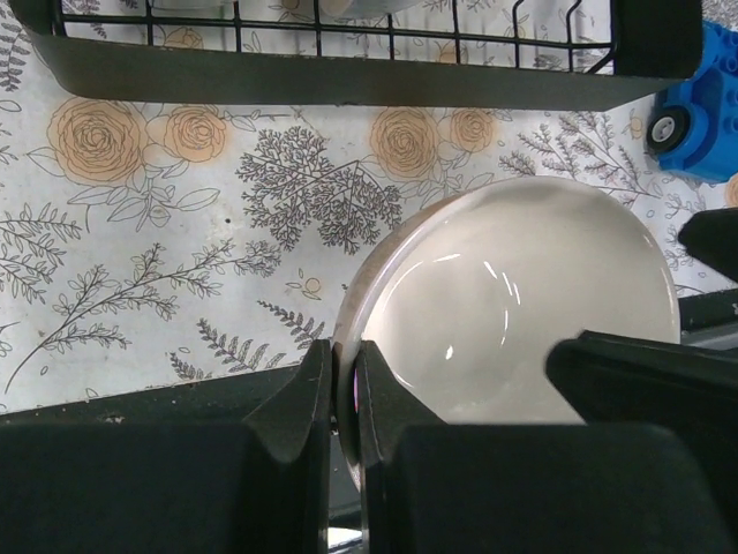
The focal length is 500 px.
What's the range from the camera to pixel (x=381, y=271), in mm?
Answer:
~127 mm
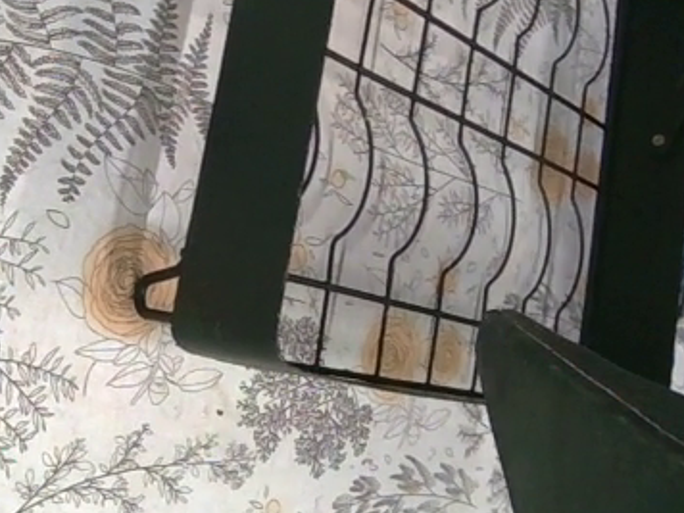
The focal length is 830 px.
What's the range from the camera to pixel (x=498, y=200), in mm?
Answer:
~451 mm
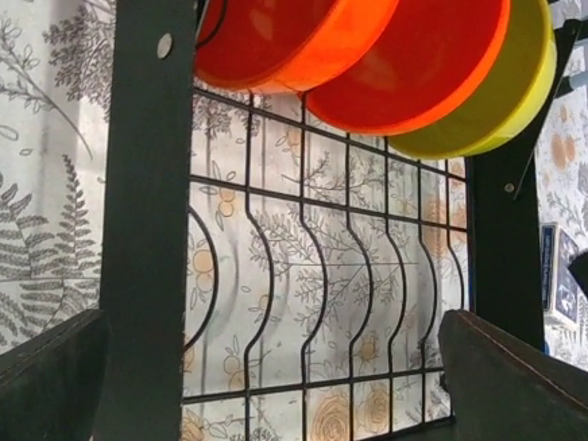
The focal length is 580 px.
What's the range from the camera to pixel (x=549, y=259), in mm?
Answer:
~543 mm
